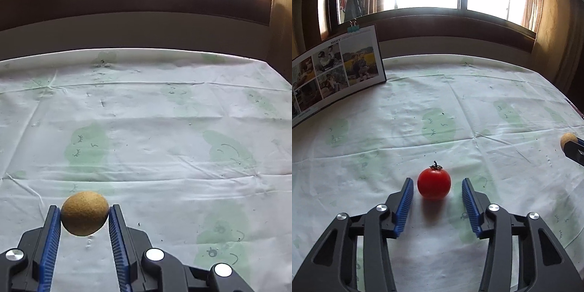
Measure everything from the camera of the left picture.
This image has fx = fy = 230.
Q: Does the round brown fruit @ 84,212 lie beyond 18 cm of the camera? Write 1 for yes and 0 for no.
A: 0
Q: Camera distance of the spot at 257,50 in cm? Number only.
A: 68.7
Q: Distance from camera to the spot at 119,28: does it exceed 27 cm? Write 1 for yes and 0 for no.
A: 1
